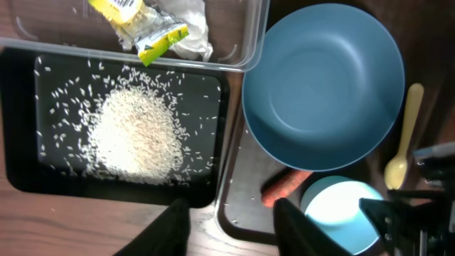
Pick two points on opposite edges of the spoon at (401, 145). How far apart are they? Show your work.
Actual span ≈ 16.0 cm
Endpoints: (391, 188), (417, 83)
Span in the image = sqrt((417 - 391)^2 + (188 - 83)^2) = 108 px
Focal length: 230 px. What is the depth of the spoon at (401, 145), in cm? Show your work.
Distance from the camera = focal length * actual span / span in the image = 230 * 16.0 / 108 = 34.1 cm
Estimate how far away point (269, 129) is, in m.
0.317
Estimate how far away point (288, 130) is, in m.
0.335
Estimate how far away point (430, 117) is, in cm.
34.5
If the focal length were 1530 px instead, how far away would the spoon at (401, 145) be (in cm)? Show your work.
Distance from the camera = focal length * actual span / span in the image = 1530 * 16.0 / 108 = 226.7 cm
